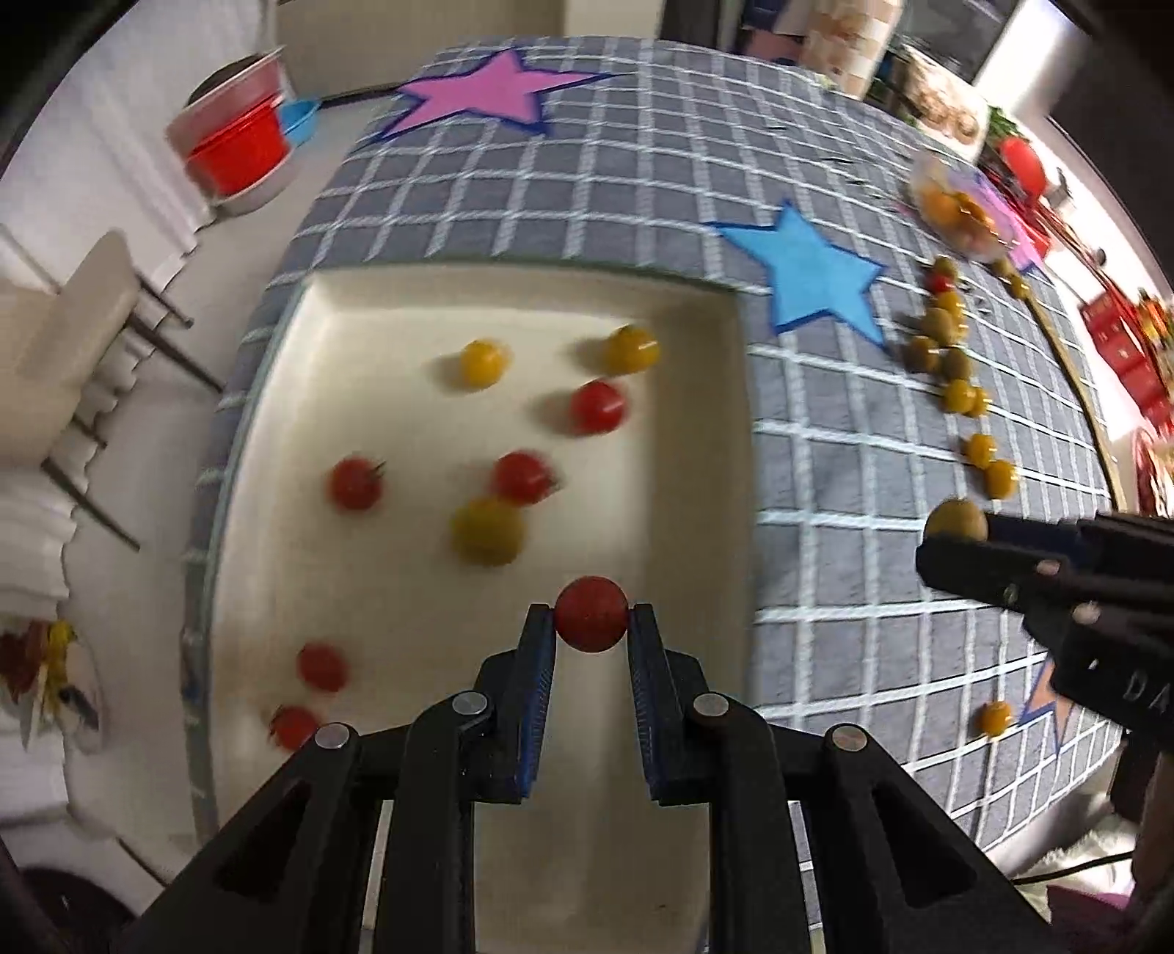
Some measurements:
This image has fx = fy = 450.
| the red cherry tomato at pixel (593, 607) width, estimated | 19 millimetres. |
